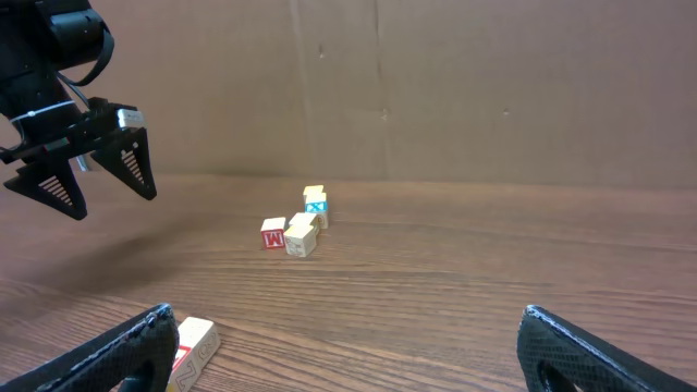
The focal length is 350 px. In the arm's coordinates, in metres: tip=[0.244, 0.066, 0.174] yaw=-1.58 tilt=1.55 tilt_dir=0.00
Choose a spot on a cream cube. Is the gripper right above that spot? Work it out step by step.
Cream cube: at (301, 239)
Spot straight below the gripper: below the picture
Error right in the picture: about -0.075 m
Error up in the picture: about 0.302 m
Picture right, in the arm's axes = (cos(yaw), sin(yaw)) = (cos(-1.58), sin(-1.58)) = (-0.009, -1.000)
Picture up, in the arm's axes = (-sin(yaw), cos(yaw)) = (1.000, -0.009)
Move = error right * picture right + error up * picture up = -0.075 * (-0.009, -1.000) + 0.302 * (1.000, -0.009) = (0.303, 0.072) m
Target = tip + move = (0.244, 0.066) + (0.303, 0.072) = (0.547, 0.138) m
Distance to move = sqrt(0.303^2 + 0.072^2) = 0.311 m
Lined up (within 0.02 m)? 0.311 >= 0.02, so no
